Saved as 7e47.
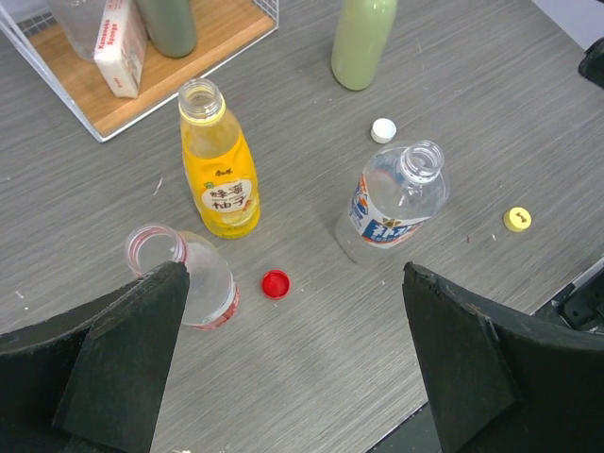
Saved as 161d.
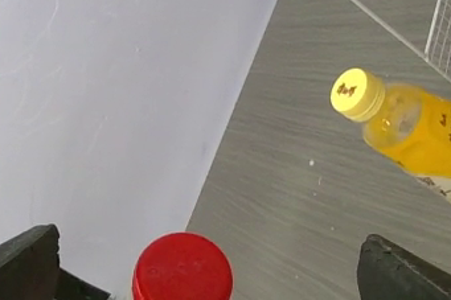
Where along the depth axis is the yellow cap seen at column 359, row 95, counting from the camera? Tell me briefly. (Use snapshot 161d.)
About 12 inches.
